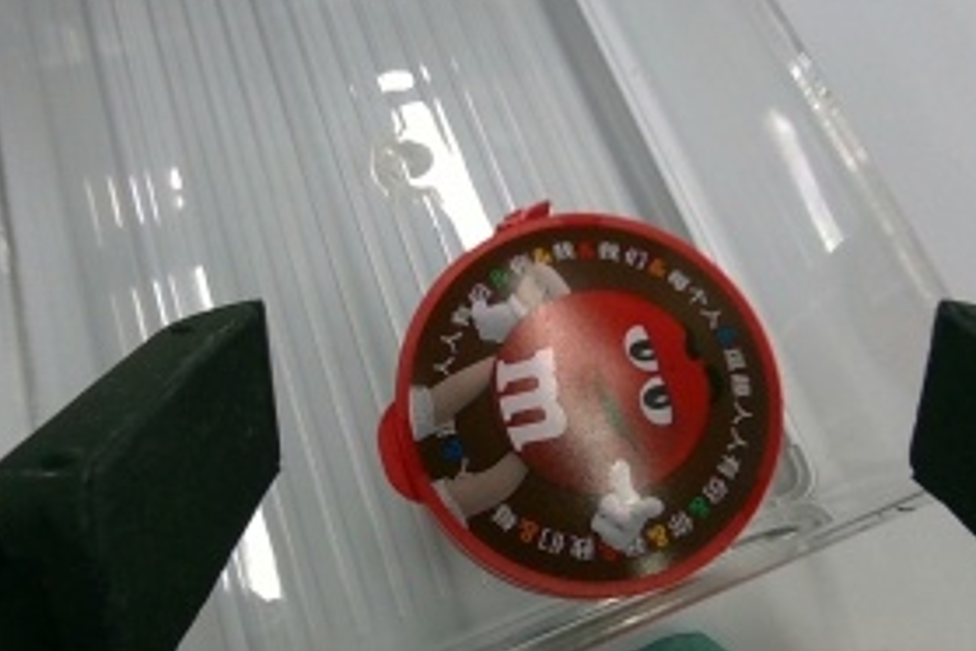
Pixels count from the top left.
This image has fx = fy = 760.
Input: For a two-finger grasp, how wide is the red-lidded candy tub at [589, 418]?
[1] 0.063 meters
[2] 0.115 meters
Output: [1] 0.063 meters
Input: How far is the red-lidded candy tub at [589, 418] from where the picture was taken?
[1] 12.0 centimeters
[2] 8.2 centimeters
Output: [1] 12.0 centimeters
